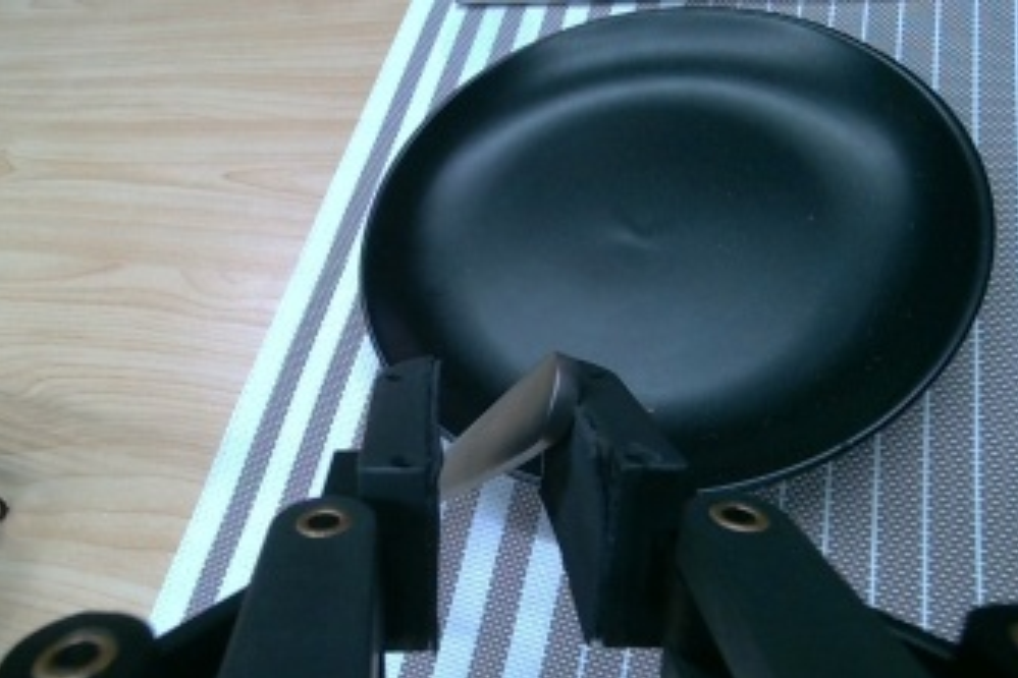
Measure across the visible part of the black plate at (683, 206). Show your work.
True size ≈ 20.8 cm
Edges: (391, 174), (975, 304)
Size in the image = √((975 − 391)² + (304 − 174)²) = 598 px
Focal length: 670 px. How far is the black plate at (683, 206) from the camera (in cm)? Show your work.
Distance from the camera = focal length × true size / size in the image = 670 × 20.8 / 598 = 23.3 cm
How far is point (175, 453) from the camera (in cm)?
28.6
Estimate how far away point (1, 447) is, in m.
0.319
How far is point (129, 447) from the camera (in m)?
0.295
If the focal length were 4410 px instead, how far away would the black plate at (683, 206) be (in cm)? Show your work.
Distance from the camera = focal length × true size / size in the image = 4410 × 20.8 / 598 = 153.4 cm
